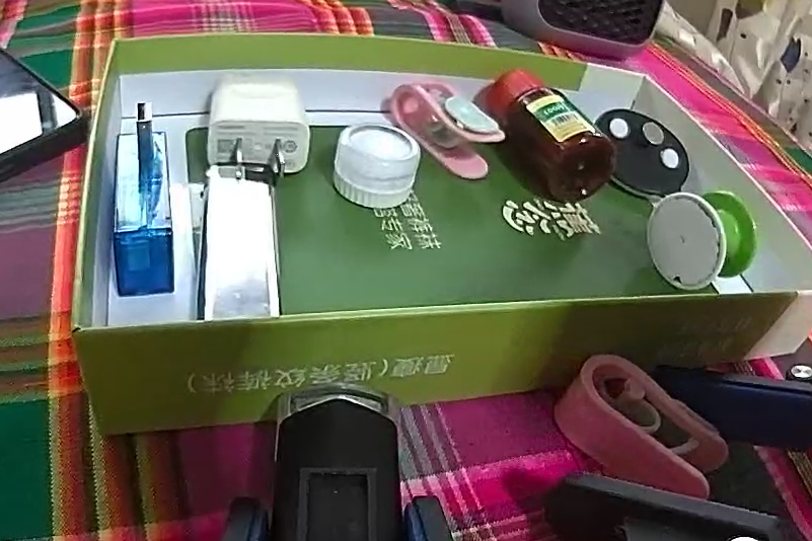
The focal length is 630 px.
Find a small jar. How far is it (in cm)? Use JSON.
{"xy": [377, 162], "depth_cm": 19.0}
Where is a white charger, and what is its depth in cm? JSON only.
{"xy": [260, 127], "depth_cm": 18.8}
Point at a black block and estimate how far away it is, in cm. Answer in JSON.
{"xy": [337, 537], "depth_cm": 10.9}
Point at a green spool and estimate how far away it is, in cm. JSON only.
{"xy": [702, 238], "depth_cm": 18.2}
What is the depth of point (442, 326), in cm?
12.9
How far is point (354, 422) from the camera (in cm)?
12.5
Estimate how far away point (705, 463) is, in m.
0.14
